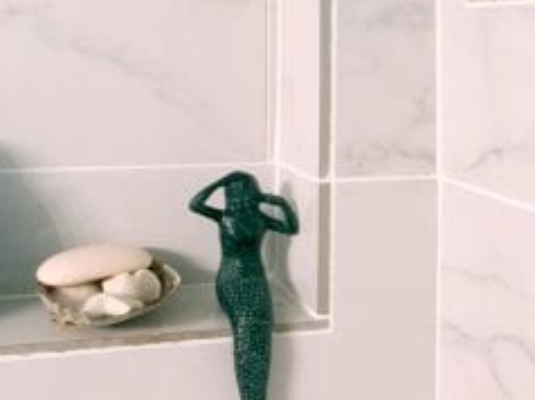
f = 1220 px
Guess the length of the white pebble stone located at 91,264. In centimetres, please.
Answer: About 9.8 centimetres.
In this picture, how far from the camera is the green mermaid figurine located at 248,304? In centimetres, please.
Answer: About 101.2 centimetres.
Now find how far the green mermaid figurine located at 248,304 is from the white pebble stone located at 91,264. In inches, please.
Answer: About 5.4 inches.
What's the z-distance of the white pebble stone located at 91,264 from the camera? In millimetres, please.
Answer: About 1032 millimetres.
